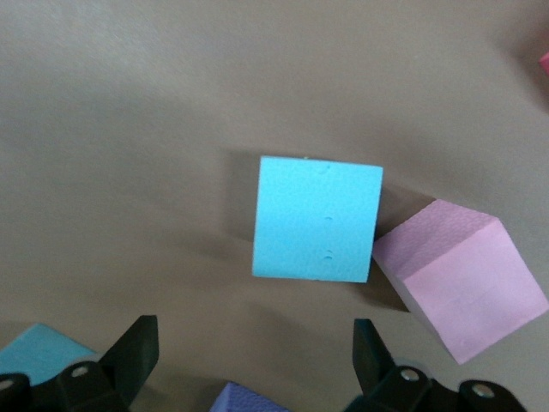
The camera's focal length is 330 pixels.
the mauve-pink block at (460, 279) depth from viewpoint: 0.175 meters.
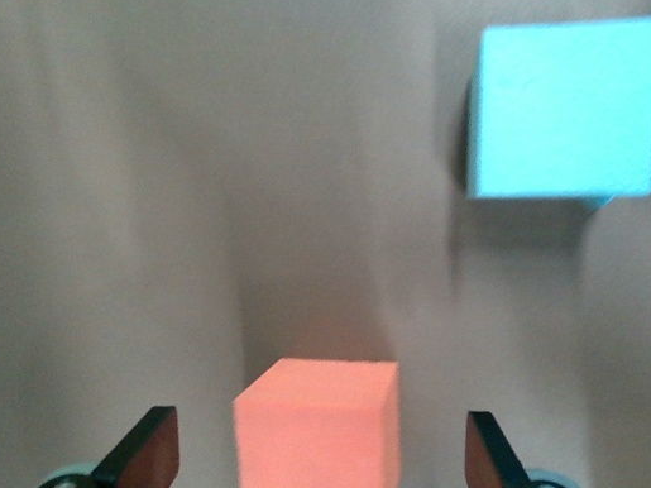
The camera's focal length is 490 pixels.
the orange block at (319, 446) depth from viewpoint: 0.196 meters.
